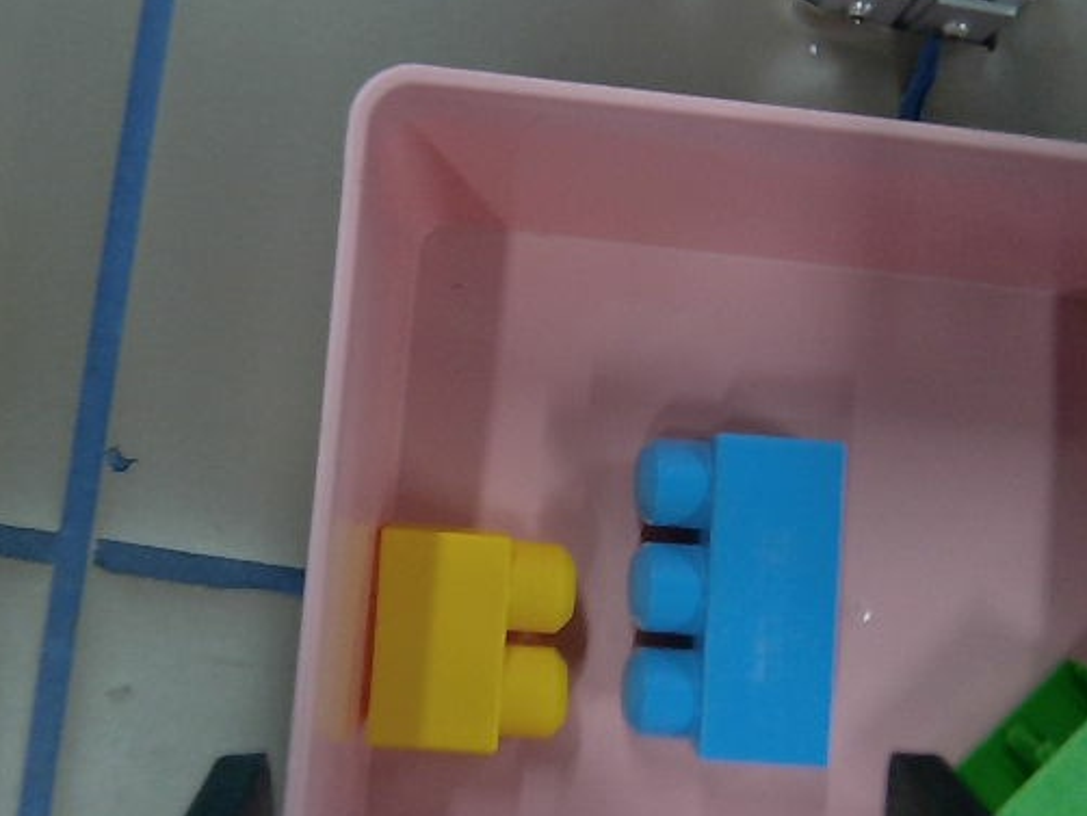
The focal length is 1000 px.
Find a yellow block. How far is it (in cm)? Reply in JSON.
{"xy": [451, 687], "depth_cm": 28.7}
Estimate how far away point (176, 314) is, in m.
0.323
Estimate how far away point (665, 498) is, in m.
0.296
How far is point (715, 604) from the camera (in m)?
0.289
